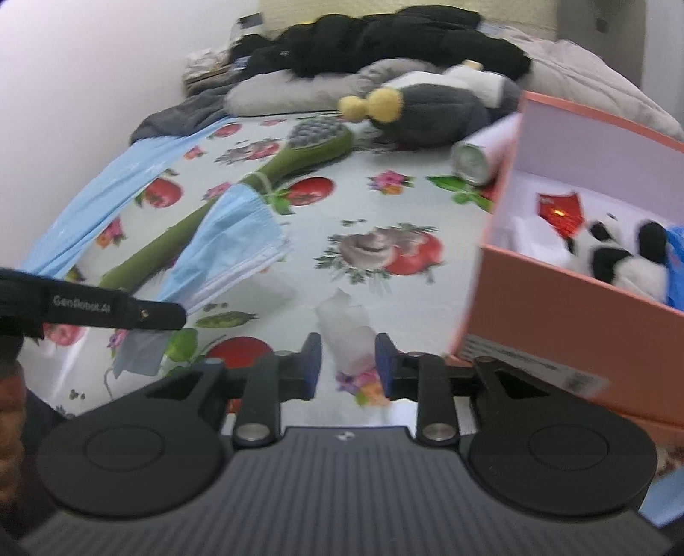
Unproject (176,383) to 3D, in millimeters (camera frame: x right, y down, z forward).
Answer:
(-46, 32, 72)

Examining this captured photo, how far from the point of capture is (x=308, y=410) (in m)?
0.201

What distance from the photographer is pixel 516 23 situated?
125.1cm

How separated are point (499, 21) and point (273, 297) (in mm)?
1984

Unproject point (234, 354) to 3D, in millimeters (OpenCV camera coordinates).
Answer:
(-93, 74, 241)

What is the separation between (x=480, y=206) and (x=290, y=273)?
8.94 inches

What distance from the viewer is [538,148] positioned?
0.347 m

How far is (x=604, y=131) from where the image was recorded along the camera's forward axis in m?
0.275

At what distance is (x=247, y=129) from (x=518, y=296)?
640 mm

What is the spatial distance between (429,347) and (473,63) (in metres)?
0.489

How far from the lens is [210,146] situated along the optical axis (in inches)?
22.20

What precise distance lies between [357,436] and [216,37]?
2.231m

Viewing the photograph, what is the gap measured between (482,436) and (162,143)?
906 mm

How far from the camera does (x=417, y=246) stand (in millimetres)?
308

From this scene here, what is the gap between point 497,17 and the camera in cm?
126.0

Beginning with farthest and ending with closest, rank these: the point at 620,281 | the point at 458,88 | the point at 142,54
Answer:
the point at 142,54
the point at 458,88
the point at 620,281

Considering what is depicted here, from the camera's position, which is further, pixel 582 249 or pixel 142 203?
pixel 142 203

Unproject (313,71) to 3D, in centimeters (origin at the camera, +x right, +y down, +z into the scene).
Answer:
(-8.5, -48.0, 68.2)

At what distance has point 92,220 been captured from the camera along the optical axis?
457 millimetres

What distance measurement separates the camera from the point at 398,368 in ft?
0.309

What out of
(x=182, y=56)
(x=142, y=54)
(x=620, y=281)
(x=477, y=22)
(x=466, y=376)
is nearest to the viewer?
(x=466, y=376)

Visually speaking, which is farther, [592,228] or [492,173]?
[492,173]

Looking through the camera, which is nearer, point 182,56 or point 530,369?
point 530,369
